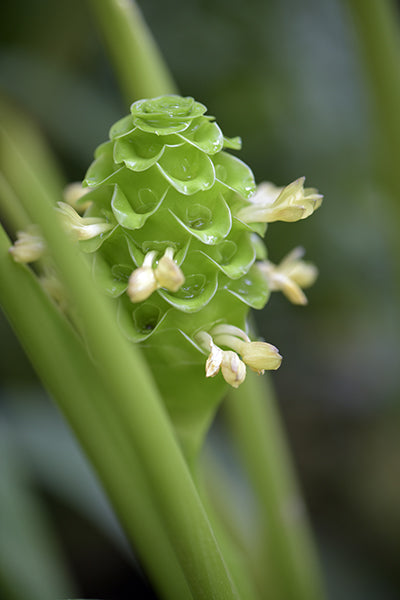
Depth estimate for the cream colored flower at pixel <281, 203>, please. 29.2 centimetres from the camera.
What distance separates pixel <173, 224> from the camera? About 28.3 centimetres from the camera.
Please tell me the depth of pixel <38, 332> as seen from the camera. Its depth is about 26.0 centimetres.
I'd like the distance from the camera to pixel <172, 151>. Estimated at 28.7 centimetres.
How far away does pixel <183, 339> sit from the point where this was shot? Estimated at 28.9 centimetres.
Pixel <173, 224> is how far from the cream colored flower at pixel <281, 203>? About 3.7 centimetres apart.
